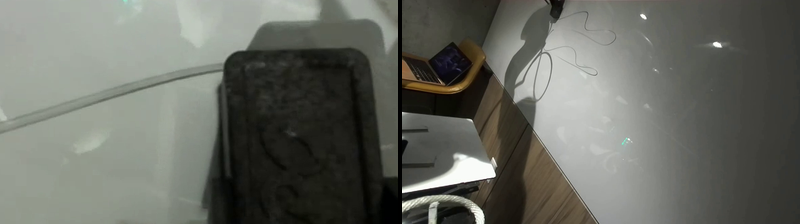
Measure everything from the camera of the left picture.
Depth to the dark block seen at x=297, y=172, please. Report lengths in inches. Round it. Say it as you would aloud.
six inches
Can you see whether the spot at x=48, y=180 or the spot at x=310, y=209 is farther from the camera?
the spot at x=48, y=180
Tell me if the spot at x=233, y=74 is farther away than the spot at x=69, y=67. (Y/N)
N
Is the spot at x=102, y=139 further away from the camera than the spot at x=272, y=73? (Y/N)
Y
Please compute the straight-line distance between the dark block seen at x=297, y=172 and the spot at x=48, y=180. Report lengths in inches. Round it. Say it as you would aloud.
four inches
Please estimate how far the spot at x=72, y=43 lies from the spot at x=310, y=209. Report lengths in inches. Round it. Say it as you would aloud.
five inches
